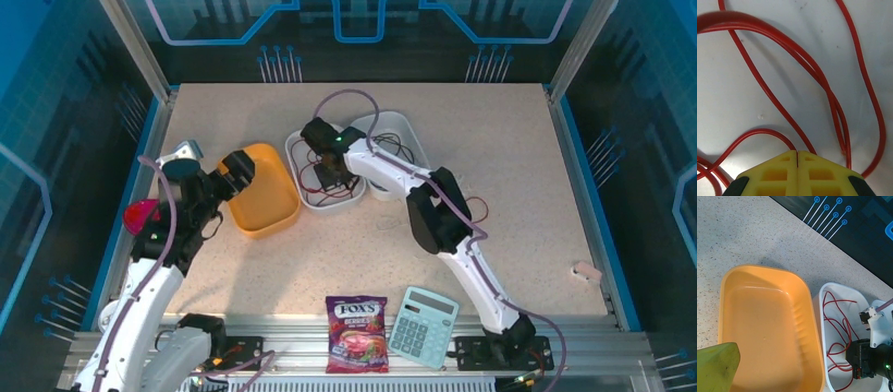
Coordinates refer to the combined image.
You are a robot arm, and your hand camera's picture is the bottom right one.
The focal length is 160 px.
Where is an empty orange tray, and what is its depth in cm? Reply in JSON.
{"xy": [766, 326], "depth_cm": 31.5}
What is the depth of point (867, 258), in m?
0.60
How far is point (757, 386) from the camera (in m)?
0.27
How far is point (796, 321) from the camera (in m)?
0.35
